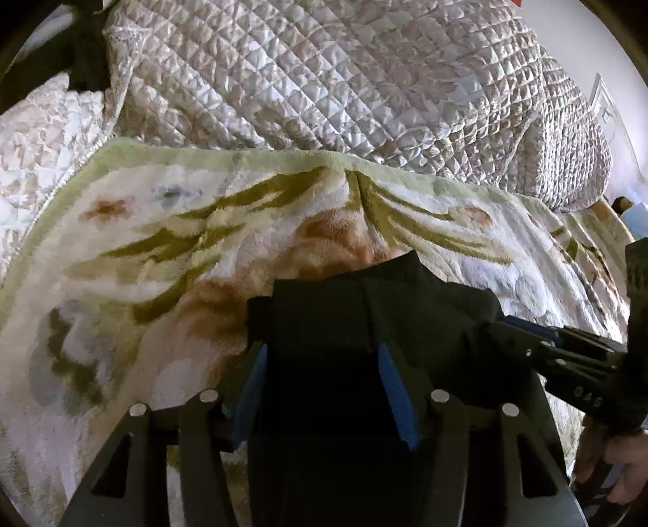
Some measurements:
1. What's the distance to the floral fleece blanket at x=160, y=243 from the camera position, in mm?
189 millimetres
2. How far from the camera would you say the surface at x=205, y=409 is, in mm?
63 millimetres
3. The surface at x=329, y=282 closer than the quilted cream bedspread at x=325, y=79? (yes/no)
yes
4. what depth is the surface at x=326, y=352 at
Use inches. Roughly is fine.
5 inches
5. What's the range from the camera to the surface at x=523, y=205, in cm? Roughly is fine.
43 centimetres
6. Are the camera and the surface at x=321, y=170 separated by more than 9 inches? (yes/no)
yes
